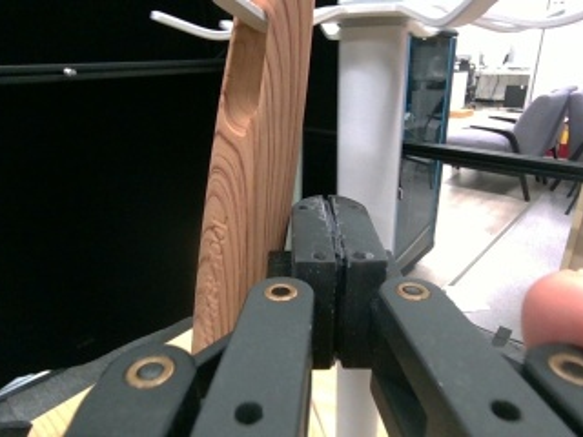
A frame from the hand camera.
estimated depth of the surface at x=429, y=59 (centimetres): 173.0
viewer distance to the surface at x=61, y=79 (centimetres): 94.7
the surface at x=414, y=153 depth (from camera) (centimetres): 112.0
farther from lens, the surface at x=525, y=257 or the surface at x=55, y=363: surface at x=525, y=257
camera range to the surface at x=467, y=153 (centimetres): 102.2
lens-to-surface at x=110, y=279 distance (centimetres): 122.9
